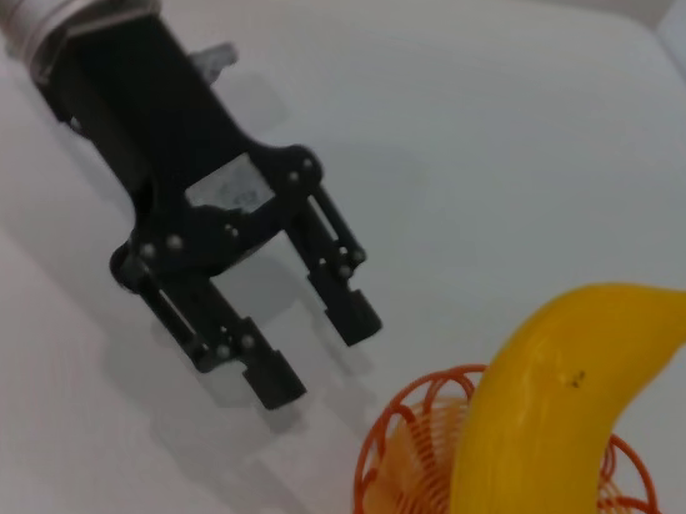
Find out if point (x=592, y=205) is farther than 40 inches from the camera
nope

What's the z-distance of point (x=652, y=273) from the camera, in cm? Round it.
42

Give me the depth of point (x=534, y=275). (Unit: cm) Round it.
40

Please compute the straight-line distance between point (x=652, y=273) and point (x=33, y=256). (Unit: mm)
320

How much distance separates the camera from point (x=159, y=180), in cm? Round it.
25

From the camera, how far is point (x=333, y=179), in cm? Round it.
41

